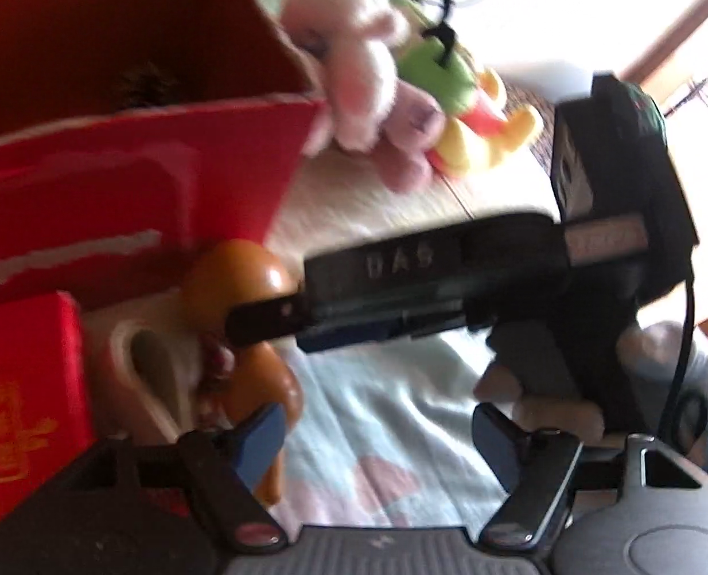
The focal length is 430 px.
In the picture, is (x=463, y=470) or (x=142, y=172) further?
(x=463, y=470)

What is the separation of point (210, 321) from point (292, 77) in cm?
11.1

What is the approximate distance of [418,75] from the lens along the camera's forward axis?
292mm

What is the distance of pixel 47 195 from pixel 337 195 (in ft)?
0.72

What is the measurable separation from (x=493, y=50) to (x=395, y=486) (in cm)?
92.7

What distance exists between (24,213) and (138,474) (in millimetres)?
104

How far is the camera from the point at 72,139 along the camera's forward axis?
10.8 cm

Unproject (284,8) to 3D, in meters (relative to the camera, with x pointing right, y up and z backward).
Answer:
(-0.046, 0.173, -0.222)

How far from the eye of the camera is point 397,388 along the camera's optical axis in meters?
0.25

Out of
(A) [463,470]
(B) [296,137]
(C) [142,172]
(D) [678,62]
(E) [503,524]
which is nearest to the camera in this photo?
(E) [503,524]

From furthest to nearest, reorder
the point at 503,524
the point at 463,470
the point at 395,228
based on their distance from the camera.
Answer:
the point at 395,228
the point at 463,470
the point at 503,524

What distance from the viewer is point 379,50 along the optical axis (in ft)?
0.72

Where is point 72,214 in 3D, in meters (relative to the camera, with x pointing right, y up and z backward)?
(-0.106, 0.028, -0.134)

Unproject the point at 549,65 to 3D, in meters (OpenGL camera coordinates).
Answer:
(0.479, 0.568, -0.892)

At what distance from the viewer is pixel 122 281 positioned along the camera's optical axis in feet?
0.61

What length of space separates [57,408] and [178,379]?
5.7 centimetres

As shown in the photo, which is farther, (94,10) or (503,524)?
(94,10)

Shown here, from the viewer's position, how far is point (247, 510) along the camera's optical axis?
0.07 metres

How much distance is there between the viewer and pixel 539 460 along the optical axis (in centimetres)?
8.1

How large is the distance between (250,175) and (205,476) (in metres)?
0.13

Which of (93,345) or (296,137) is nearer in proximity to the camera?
(296,137)

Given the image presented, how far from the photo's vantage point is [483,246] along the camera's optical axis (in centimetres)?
12.4

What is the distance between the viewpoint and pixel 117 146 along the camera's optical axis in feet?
0.40
